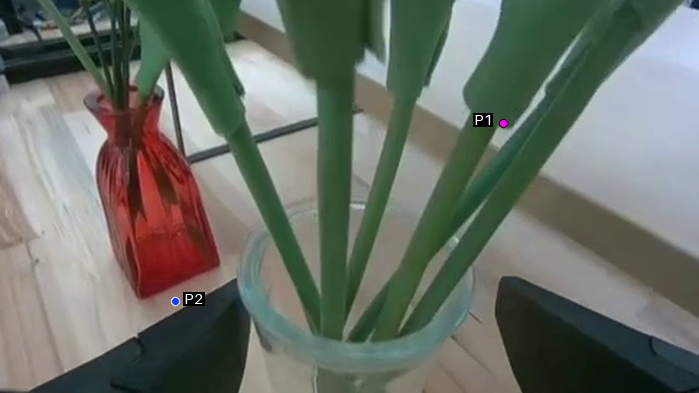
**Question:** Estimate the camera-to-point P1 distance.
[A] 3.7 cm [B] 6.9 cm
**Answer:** [B] 6.9 cm

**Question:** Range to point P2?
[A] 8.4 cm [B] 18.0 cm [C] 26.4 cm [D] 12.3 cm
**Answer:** [C] 26.4 cm

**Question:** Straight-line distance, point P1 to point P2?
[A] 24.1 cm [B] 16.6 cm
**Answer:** [A] 24.1 cm

